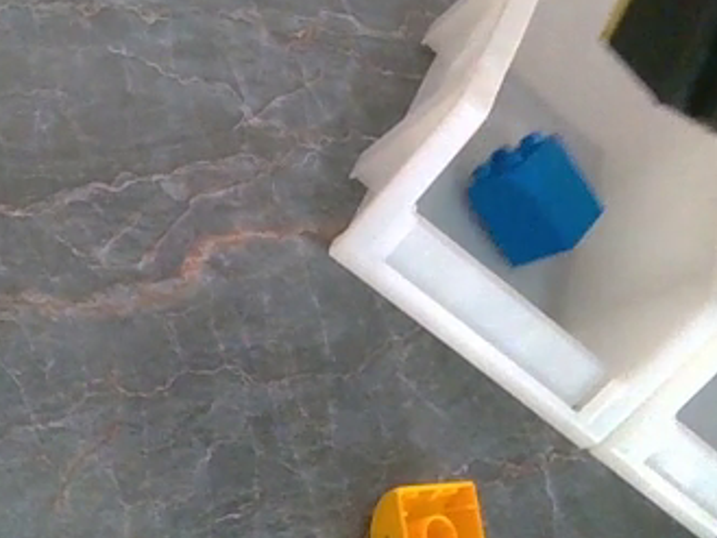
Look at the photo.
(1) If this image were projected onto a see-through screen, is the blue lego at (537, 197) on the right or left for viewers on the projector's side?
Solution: right
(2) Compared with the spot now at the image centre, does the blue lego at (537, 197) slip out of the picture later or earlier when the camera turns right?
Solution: later
